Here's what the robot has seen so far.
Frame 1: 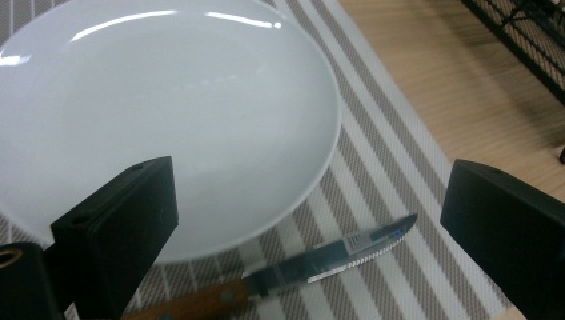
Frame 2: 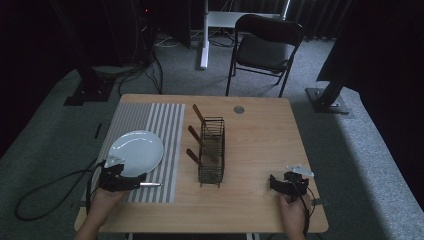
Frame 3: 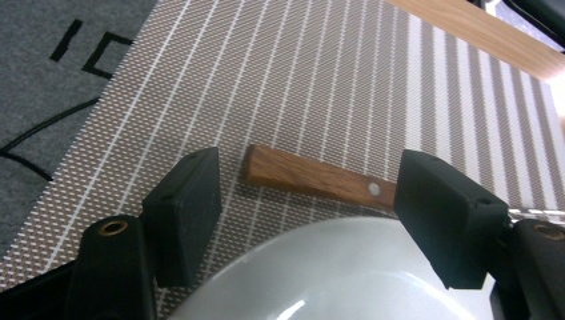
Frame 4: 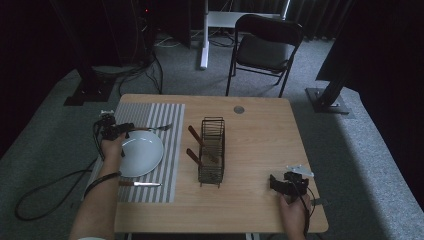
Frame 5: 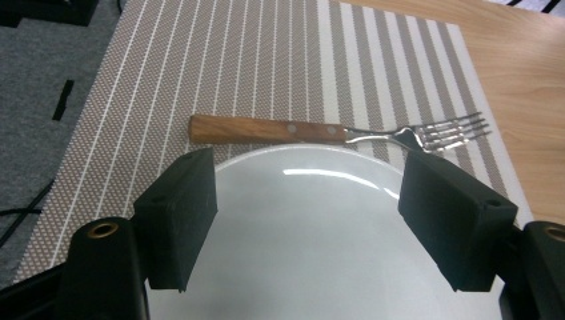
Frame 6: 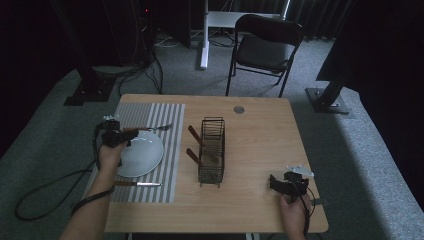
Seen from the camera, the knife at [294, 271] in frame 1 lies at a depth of 145 mm.
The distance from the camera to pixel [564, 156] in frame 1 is 207 mm.
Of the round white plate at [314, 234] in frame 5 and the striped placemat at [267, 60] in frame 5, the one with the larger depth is the striped placemat.
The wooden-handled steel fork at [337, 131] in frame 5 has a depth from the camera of 194 mm.
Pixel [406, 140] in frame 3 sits 170 mm from the camera.
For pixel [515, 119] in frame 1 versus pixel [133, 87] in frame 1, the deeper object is pixel [515, 119] in frame 1.
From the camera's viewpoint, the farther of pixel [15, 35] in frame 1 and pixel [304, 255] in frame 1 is pixel [15, 35] in frame 1.
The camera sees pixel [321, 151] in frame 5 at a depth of 171 mm.
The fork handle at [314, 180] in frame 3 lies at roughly 124 mm from the camera.
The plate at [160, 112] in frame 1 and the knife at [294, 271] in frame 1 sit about 124 mm from each other.
